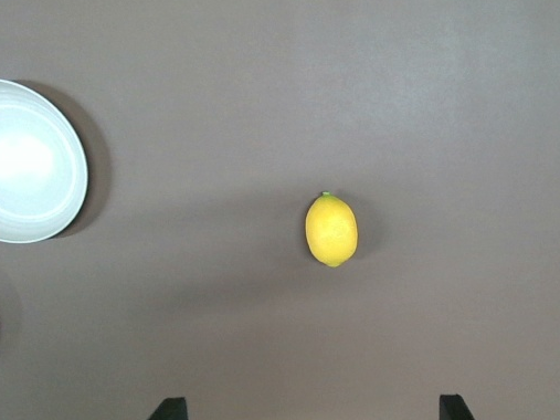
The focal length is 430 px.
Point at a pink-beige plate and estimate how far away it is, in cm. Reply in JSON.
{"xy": [25, 161], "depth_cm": 53.8}
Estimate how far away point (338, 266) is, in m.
0.582
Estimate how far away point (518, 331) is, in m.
0.606
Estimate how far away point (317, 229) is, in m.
0.513
